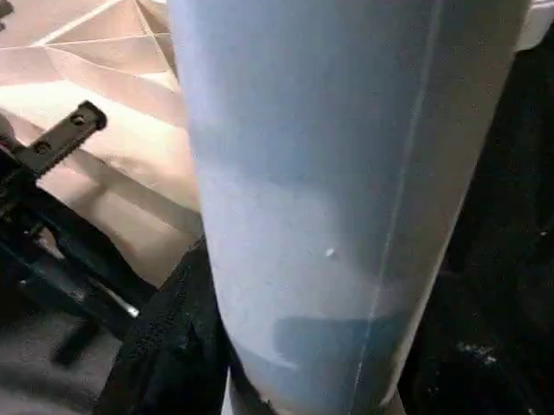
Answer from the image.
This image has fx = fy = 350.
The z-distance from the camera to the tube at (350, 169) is 1.8 in.
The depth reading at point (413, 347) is 2.8 in.
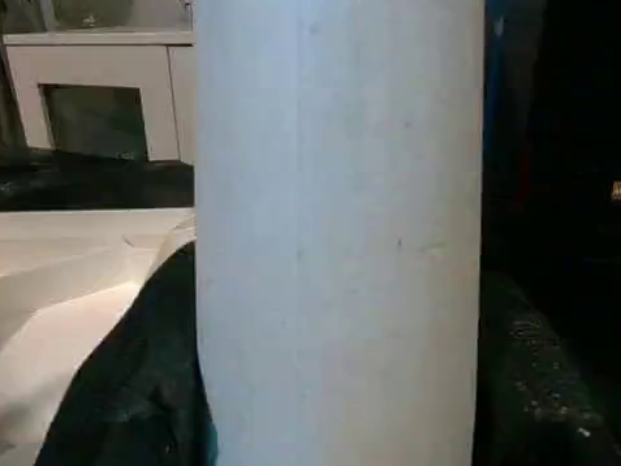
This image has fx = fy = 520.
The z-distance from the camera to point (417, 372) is 2.6 in.
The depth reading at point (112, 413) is 2.4 in.
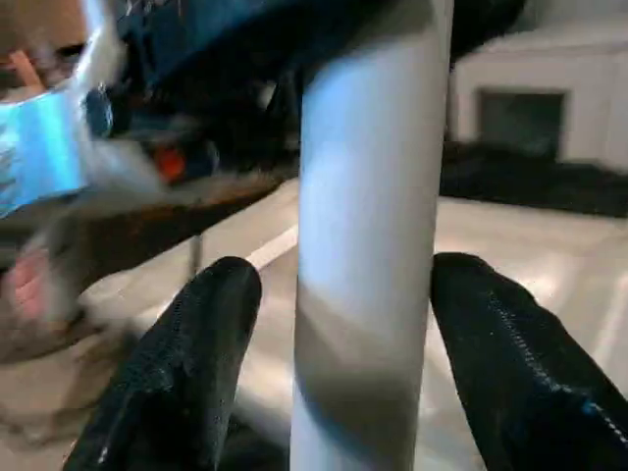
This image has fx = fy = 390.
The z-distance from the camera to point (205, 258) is 20.5 in.
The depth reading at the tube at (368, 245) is 3.3 in.
